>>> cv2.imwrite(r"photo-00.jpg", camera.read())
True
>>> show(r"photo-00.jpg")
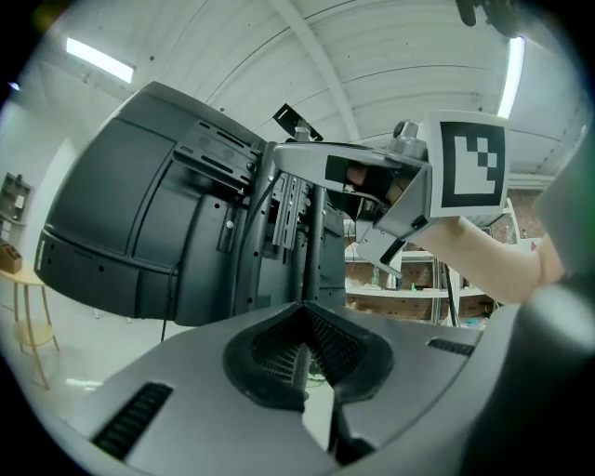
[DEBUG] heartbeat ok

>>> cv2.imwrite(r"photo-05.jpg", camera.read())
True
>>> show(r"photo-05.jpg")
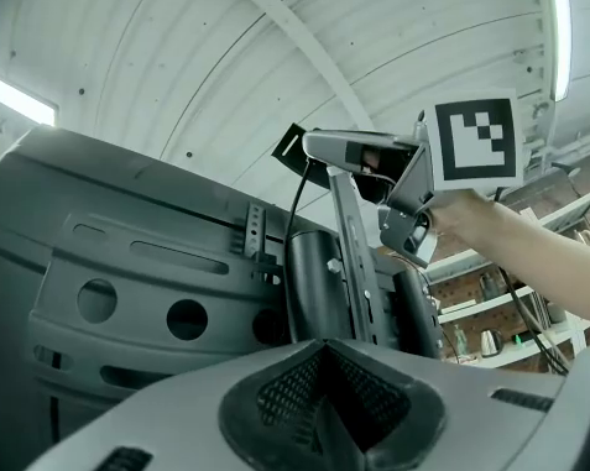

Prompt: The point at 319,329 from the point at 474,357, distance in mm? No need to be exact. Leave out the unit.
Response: 1743

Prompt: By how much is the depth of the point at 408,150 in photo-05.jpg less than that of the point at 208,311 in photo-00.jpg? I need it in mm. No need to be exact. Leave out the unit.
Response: 147

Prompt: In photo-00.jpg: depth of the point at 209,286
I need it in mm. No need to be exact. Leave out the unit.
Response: 278

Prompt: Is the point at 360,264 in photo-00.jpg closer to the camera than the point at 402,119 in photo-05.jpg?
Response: No

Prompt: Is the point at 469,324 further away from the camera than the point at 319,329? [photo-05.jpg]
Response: Yes

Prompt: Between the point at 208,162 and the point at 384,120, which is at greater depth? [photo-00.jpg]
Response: point at 384,120

